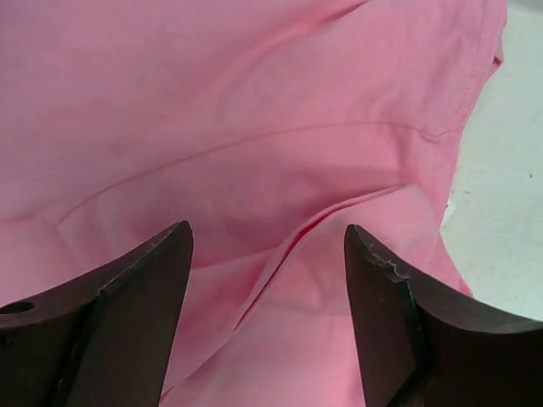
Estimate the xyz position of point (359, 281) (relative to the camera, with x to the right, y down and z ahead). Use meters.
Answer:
(0.026, 0.023, 0.124)

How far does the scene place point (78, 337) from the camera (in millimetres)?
71

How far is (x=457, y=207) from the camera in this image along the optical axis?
23.9 centimetres

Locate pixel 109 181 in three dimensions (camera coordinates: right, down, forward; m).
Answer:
(-0.078, -0.011, 0.208)

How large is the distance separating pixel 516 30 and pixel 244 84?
0.162 m

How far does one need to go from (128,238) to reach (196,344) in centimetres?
6.2

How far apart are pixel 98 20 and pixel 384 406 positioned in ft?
0.657

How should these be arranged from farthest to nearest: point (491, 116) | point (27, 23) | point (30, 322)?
point (491, 116), point (27, 23), point (30, 322)

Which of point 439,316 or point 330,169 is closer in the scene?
point 439,316

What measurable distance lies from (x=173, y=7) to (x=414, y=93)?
0.126m

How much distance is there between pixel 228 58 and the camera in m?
0.211

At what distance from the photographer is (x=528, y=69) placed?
0.238 meters

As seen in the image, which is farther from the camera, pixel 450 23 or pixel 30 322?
pixel 450 23

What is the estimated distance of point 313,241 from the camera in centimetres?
21.0

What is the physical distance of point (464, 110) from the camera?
20.6 centimetres

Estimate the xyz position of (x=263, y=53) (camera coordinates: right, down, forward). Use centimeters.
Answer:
(-0.4, -7.7, 21.4)

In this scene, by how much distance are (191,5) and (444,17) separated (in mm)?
123

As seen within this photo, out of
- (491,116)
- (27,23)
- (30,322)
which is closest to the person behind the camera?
(30,322)

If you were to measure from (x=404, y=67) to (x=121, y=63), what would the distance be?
5.42 inches

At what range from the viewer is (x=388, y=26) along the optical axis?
200 mm

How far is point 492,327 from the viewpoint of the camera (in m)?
0.062

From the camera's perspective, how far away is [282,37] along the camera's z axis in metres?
0.214

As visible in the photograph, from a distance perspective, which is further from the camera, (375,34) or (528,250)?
(528,250)
